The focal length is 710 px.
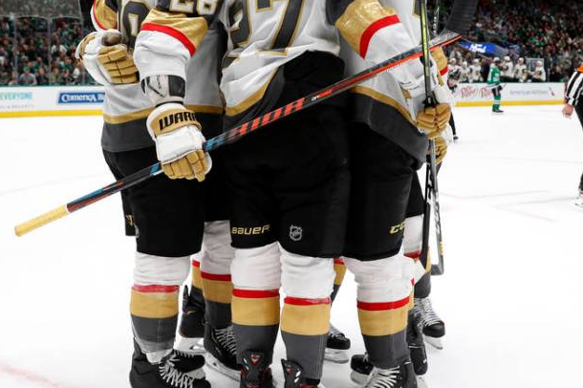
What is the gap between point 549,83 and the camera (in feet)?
60.7

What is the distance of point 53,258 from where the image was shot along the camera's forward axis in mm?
3861

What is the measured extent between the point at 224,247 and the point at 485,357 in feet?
3.41

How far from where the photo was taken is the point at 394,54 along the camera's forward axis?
74.3 inches

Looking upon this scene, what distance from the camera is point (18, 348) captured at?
2.63m

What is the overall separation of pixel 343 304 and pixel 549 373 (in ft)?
3.19

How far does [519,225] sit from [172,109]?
3478mm

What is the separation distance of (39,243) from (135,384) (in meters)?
2.27

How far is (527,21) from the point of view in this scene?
1165 inches

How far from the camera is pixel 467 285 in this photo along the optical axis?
11.4ft

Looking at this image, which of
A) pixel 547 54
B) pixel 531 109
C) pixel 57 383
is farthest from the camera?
pixel 547 54

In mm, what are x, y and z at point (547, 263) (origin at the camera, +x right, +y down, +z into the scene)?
(1372, 369, 3875)

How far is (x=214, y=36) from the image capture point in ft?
7.14

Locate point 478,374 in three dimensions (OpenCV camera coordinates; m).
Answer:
(0.63, 0.61, 2.46)

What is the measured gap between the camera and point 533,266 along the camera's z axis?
12.5 ft

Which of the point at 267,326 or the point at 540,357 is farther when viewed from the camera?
the point at 540,357

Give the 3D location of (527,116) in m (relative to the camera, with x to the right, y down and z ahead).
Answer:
(4.78, -1.59, 14.46)

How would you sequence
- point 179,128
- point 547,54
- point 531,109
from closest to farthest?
point 179,128 < point 531,109 < point 547,54

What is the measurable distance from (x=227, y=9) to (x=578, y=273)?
8.22 ft

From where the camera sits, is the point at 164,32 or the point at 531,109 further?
the point at 531,109

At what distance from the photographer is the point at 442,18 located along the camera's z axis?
29004 mm

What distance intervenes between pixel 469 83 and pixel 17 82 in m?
10.6

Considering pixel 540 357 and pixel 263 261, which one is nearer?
pixel 263 261
